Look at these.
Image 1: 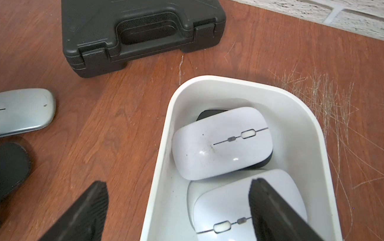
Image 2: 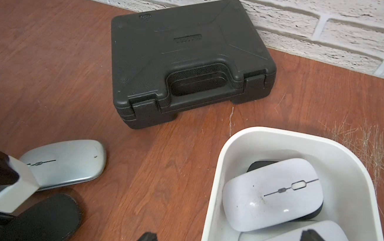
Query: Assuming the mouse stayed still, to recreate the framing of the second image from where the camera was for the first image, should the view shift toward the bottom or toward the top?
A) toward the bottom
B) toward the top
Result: B
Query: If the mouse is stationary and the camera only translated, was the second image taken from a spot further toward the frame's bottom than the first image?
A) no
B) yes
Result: A
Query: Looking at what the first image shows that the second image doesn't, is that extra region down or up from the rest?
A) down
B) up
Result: A
